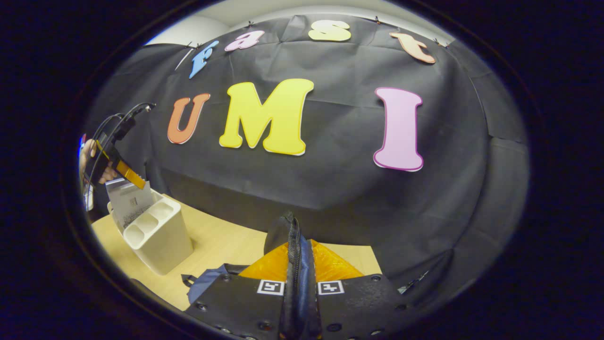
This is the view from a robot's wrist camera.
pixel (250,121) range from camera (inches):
19
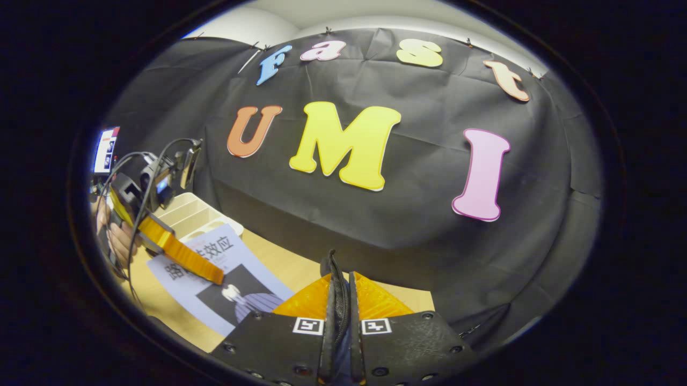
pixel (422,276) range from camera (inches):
21
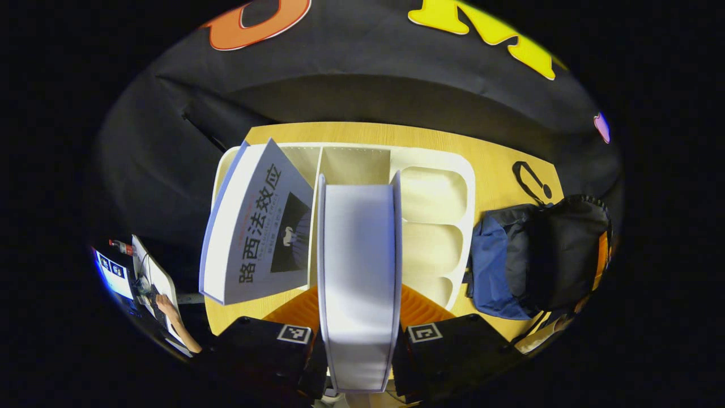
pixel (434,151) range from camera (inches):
7
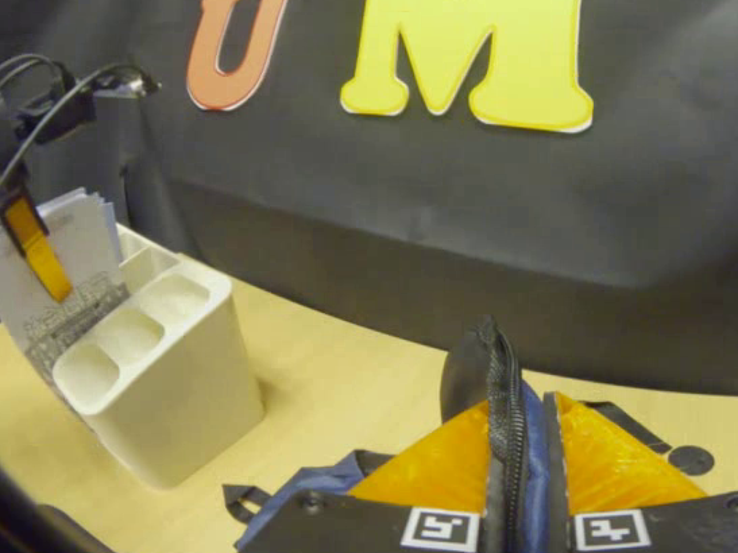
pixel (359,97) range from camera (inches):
22
